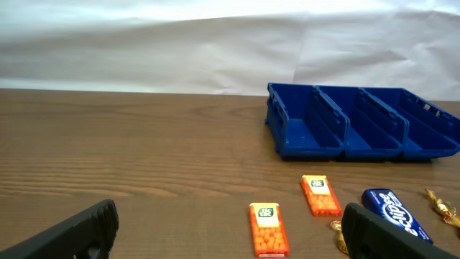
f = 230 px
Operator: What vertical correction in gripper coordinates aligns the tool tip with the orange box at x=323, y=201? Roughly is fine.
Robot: 150 millimeters down
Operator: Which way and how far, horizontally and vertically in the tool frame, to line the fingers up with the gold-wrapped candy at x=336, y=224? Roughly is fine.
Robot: 130 millimeters right and 161 millimeters down
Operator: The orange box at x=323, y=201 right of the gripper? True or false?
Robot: true
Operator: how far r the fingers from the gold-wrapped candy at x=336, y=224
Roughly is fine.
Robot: approx. 253 millimeters
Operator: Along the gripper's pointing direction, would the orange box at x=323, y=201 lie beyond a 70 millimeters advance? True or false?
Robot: true
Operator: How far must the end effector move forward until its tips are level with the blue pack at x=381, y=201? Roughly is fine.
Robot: approx. 171 millimeters
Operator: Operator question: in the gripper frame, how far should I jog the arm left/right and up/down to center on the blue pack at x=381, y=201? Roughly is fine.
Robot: 194 millimeters right and 144 millimeters down
